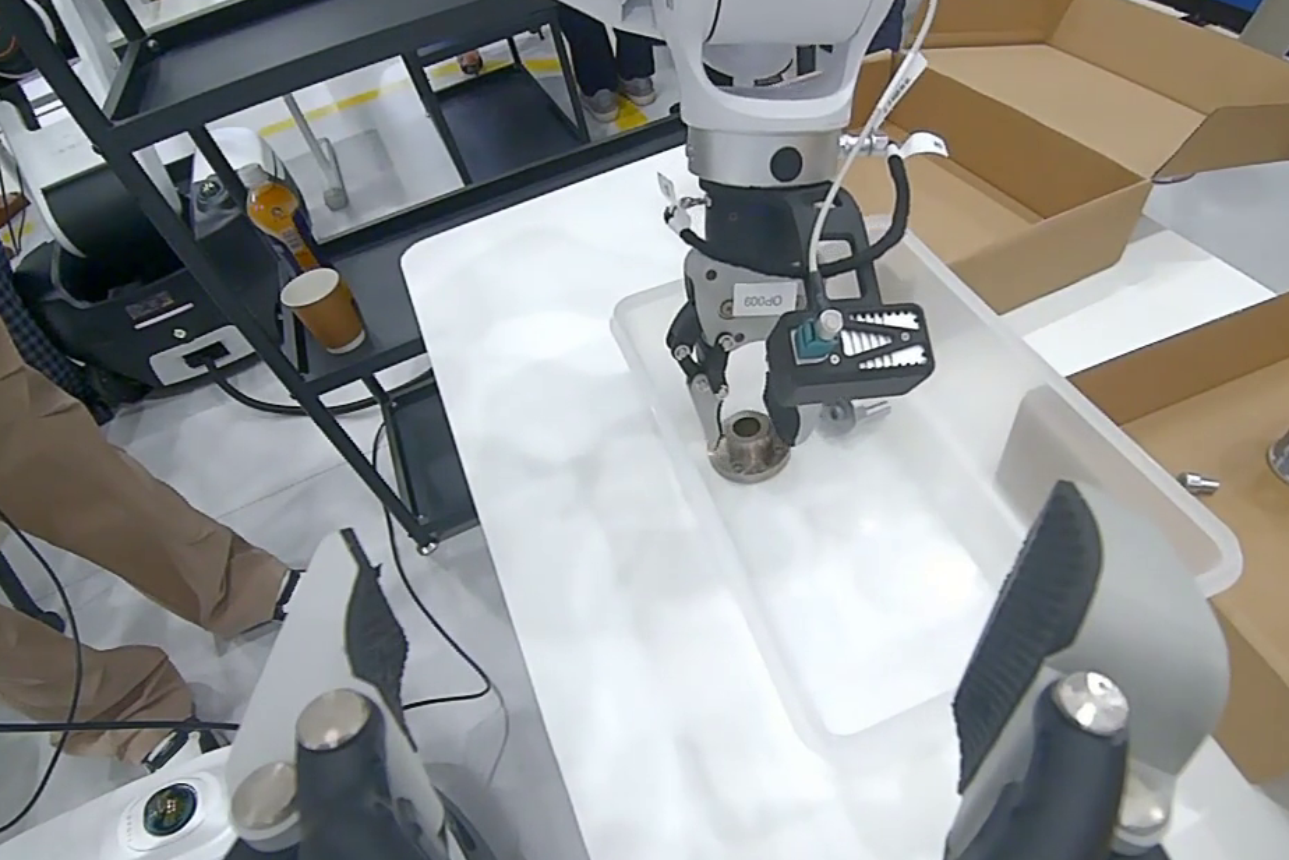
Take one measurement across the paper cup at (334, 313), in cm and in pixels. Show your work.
True span ≈ 11.5 cm
Opposite edges: (298, 276), (361, 341)
Apparent span = √((361 - 298)² + (341 - 276)²) = 91 px
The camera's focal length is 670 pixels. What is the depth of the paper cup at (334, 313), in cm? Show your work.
Distance from the camera = focal length · true span / apparent span = 670 · 11.5 / 91 = 84.7 cm
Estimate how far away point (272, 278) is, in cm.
140.5
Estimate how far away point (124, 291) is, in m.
1.397
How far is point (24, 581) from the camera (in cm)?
123.0
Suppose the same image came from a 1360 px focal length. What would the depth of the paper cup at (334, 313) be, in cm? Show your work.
Distance from the camera = focal length · true span / apparent span = 1360 · 11.5 / 91 = 171.9 cm
